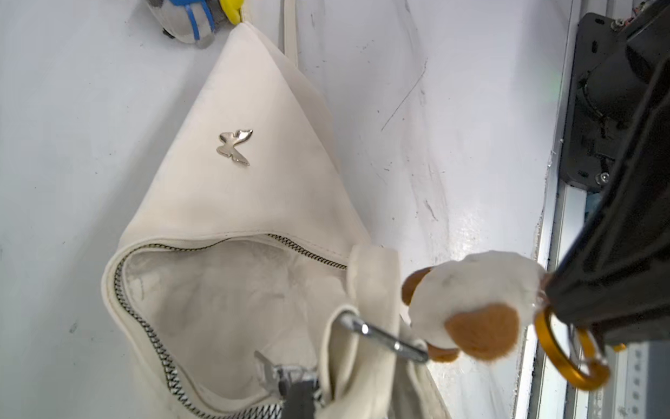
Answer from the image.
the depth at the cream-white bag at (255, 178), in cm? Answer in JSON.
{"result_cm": 28.4}

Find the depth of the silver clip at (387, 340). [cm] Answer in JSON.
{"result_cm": 8.9}

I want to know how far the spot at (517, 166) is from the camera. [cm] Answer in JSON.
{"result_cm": 36.6}

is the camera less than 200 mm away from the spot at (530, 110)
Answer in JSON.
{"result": false}

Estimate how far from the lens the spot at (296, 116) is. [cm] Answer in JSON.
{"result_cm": 31.0}

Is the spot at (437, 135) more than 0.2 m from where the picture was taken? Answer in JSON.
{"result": true}

